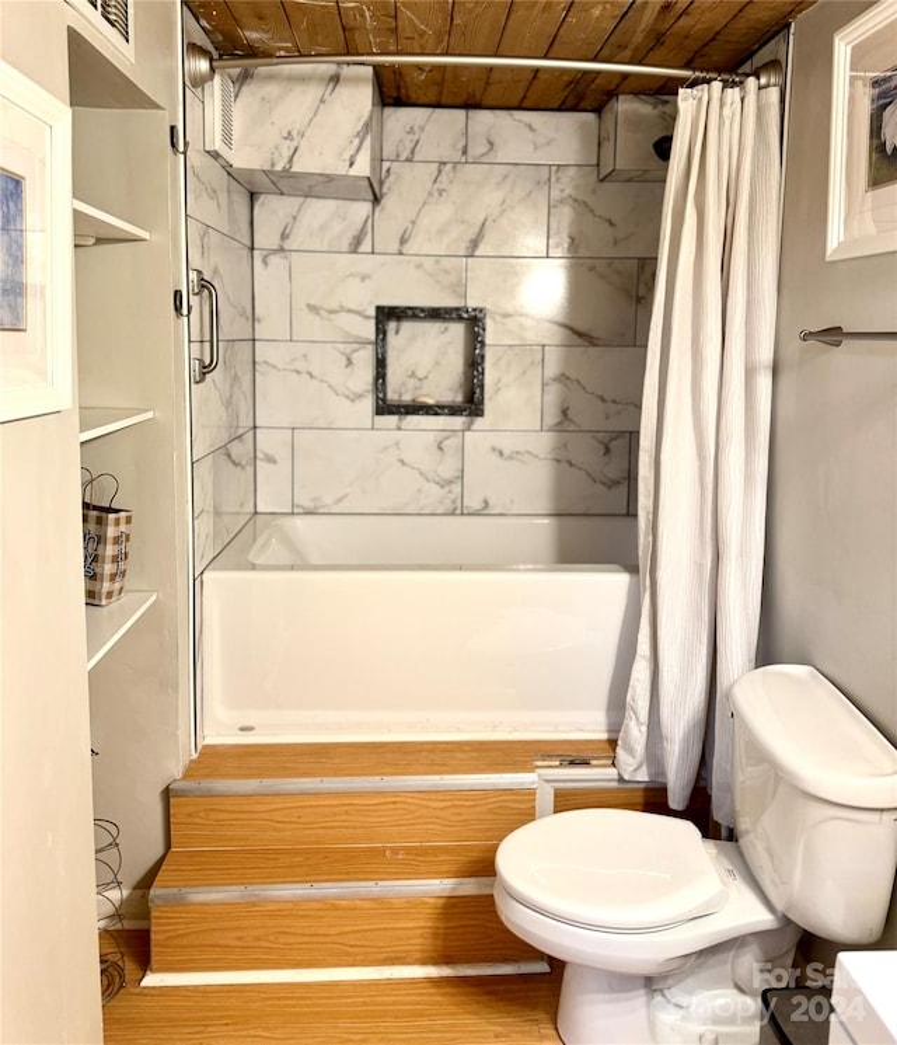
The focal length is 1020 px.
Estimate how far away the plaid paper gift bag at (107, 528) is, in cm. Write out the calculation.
Edge pixels: (106, 472), (106, 606)
Real size ≈ 30.9 cm
Size in pixels = 606 − 472 = 134 px
Distance from the camera = focal length × real size ÷ size in pixels = 1020 × 30.9 ÷ 134 = 235.2 cm
